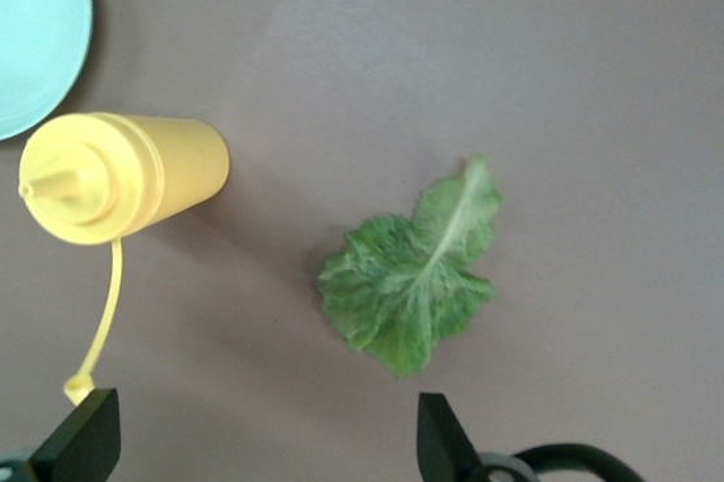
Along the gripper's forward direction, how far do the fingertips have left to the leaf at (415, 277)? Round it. 21 centimeters.
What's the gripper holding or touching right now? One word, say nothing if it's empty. Nothing
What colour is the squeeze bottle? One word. Yellow
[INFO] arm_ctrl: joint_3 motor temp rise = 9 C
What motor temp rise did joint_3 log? 9 C
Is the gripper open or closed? Open, jaws wide apart
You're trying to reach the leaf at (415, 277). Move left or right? right
